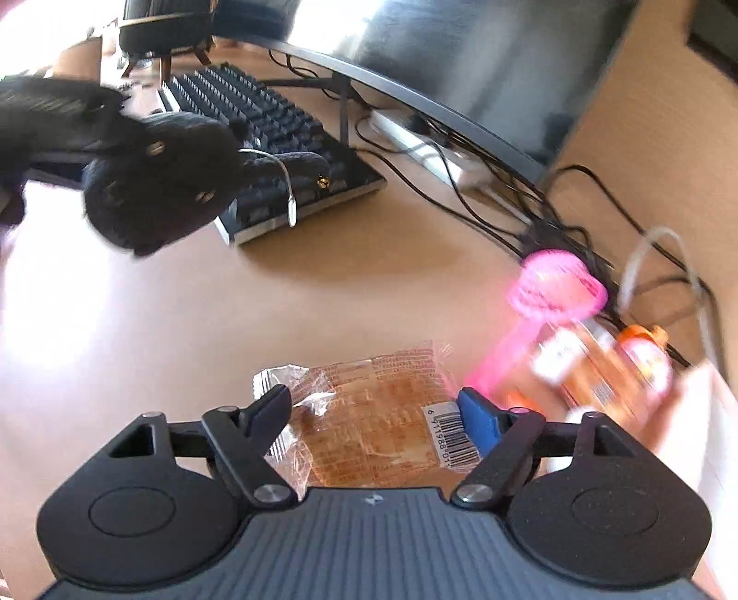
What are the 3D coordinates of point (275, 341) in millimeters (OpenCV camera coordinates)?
(-59, 17, 202)

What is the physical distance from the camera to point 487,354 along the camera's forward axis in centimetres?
23.8

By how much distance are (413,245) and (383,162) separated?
0.493ft

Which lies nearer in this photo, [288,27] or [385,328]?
[385,328]

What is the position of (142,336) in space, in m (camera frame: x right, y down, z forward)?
(-0.142, 0.014, 0.177)

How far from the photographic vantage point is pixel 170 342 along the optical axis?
18.1 centimetres

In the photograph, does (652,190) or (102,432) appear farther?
(652,190)

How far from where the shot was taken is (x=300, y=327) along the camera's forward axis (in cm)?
21.4

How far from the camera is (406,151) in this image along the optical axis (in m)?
0.385

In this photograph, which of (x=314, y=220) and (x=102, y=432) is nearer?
(x=102, y=432)

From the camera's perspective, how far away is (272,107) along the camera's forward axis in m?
0.310

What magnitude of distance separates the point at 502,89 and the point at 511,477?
0.832ft

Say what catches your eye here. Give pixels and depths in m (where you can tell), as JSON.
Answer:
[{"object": "keyboard", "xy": [276, 138], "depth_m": 0.278}, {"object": "clear-wrapped bread bun", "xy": [369, 415]}, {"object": "desk", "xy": [230, 323], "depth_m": 0.201}]

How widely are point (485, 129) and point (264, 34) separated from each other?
1.233 ft

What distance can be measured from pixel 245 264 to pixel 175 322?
0.225 feet

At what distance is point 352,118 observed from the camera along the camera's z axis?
0.427 m

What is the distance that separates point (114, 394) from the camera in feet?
0.493

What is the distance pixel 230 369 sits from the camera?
18.2cm
